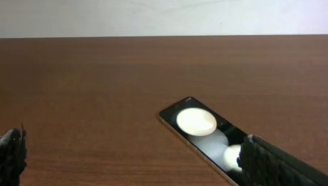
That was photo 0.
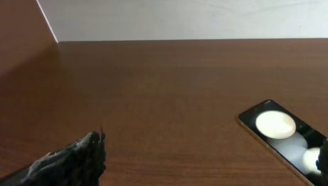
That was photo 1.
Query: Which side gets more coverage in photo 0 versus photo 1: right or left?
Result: right
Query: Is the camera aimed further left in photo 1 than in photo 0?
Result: yes
